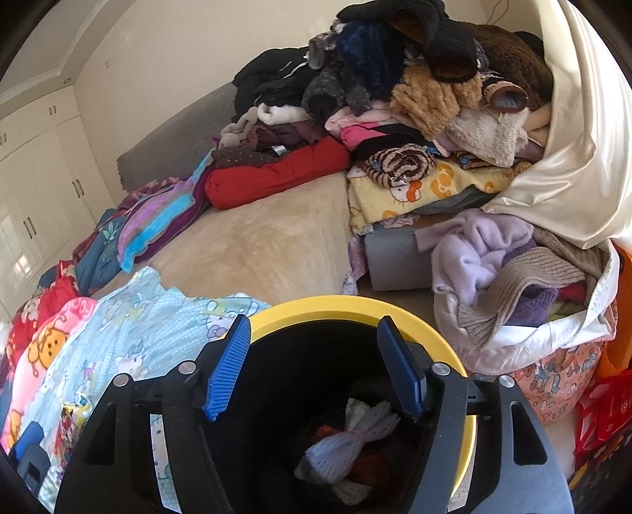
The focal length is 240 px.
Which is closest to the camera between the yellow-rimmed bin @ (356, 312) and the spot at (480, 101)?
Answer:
the yellow-rimmed bin @ (356, 312)
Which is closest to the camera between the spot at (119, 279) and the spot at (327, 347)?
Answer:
the spot at (327, 347)
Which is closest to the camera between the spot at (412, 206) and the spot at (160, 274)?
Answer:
the spot at (160, 274)
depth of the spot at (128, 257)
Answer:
60.6 centimetres
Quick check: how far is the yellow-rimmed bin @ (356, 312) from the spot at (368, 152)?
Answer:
59.9 centimetres
